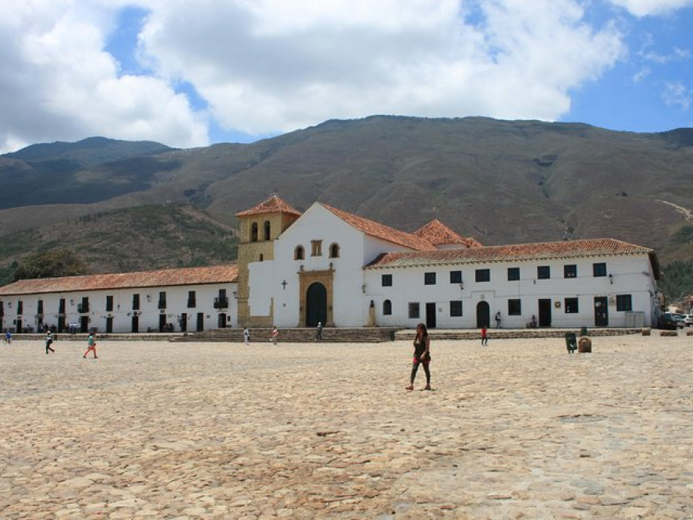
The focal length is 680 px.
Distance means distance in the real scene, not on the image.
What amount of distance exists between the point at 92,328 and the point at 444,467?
172 ft

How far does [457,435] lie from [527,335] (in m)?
26.5

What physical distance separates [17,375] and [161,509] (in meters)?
13.3

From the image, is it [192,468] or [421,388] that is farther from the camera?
[421,388]

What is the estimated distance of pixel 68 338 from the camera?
48213mm

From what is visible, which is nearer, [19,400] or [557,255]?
[19,400]

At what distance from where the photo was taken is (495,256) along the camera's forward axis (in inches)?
1571

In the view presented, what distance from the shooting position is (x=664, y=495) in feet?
16.2

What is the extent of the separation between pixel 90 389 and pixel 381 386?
219 inches

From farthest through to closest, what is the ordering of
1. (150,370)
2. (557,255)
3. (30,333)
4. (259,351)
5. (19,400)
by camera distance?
(30,333)
(557,255)
(259,351)
(150,370)
(19,400)

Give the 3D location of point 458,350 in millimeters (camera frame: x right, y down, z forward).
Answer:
(4067, 3303, 24686)

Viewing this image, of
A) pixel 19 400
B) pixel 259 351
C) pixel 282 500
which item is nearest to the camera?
pixel 282 500

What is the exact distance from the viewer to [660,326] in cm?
4022

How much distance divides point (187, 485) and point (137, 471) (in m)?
0.75

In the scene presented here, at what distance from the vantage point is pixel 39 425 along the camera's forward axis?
8.73 metres

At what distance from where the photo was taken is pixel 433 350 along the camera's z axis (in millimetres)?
25402

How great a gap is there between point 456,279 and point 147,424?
1311 inches

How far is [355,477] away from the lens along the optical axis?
5836mm

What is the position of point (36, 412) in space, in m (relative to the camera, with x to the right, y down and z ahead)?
(-4.50, 2.21, 9.84)

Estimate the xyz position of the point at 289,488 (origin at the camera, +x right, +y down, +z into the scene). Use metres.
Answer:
(-0.47, 1.88, 5.58)

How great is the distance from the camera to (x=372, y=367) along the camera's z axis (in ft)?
57.5

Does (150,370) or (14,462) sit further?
(150,370)

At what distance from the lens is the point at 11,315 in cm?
5881
